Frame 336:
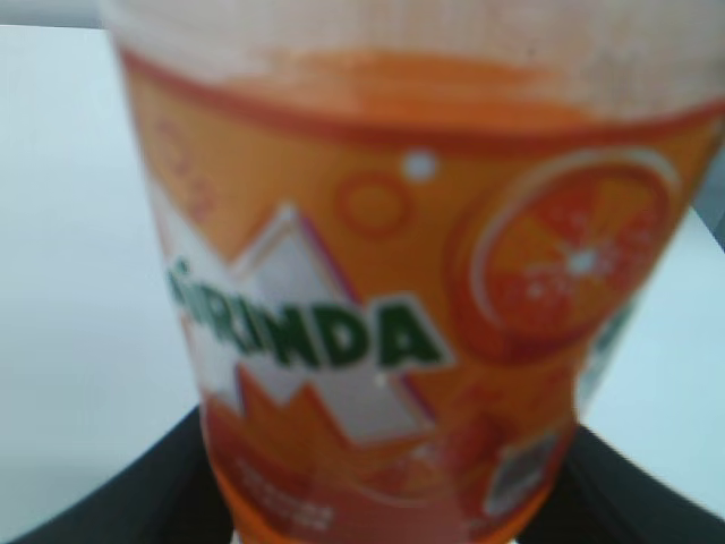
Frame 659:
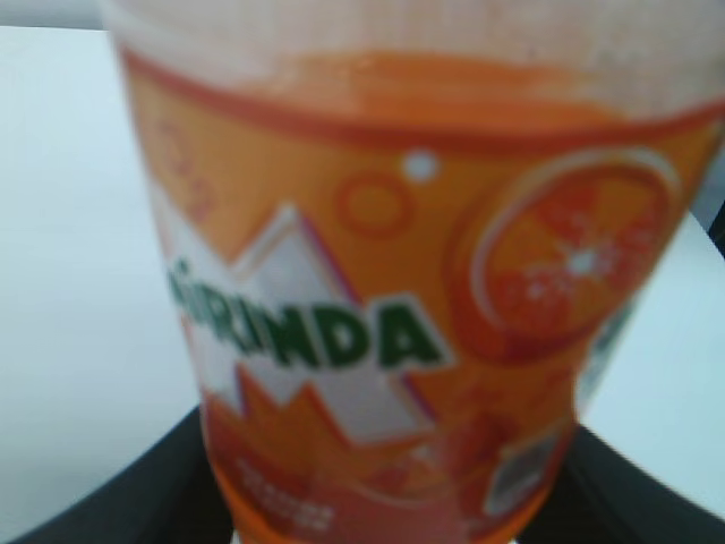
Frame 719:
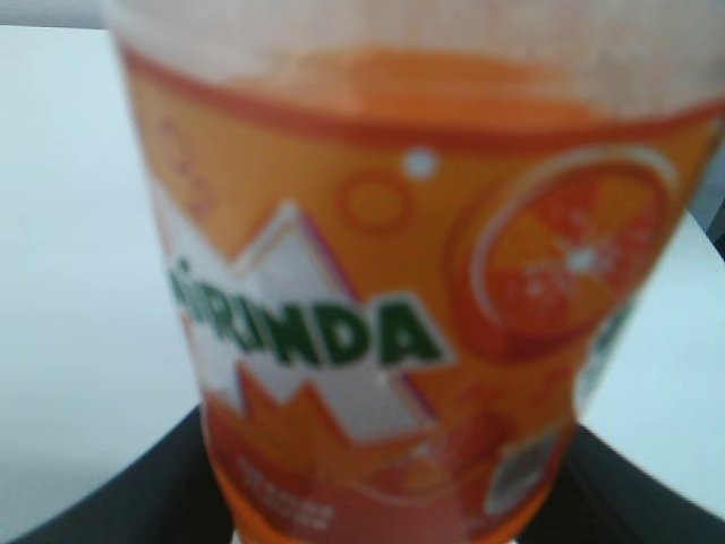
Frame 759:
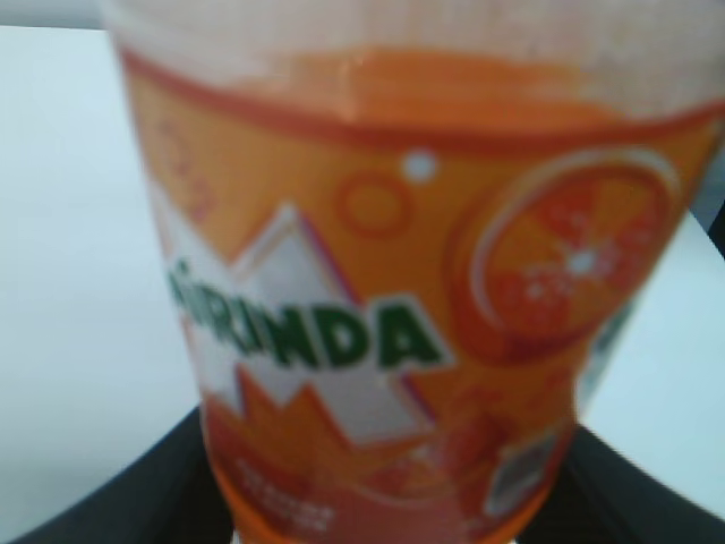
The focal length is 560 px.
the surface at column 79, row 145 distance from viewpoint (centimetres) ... 33.1
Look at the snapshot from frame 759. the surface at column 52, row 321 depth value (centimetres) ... 22.6
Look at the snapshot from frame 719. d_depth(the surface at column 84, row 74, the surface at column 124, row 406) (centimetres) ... 20.6
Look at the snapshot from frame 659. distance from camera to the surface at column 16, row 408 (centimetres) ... 19.3
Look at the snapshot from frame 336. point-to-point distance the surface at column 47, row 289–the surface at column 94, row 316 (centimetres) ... 2.9
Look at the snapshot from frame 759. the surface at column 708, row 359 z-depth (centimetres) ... 22.7
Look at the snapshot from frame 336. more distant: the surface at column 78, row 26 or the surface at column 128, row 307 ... surface at column 78, row 26
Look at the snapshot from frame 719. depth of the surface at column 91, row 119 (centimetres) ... 35.5
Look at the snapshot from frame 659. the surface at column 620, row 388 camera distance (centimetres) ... 21.5
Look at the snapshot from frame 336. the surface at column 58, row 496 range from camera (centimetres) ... 17.0
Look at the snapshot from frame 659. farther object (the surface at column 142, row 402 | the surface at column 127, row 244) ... surface at column 127, row 244
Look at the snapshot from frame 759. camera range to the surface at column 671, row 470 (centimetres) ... 18.9
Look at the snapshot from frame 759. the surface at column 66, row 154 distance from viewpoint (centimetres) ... 32.3
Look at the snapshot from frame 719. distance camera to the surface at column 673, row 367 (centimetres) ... 22.4
